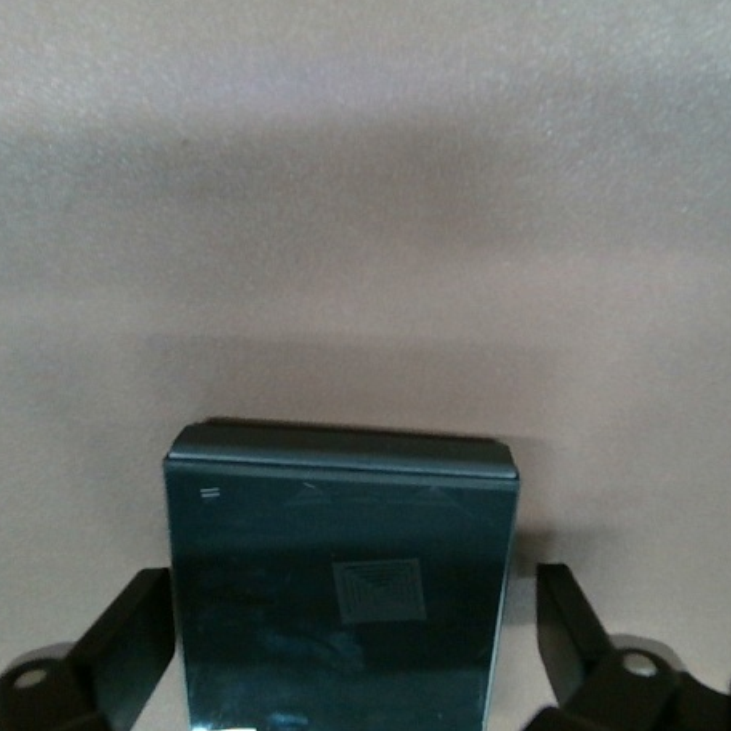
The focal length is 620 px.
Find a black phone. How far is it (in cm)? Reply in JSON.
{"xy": [347, 592], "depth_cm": 12.3}
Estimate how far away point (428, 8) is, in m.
0.105
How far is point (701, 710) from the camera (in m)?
0.099
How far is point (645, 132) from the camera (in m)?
0.110
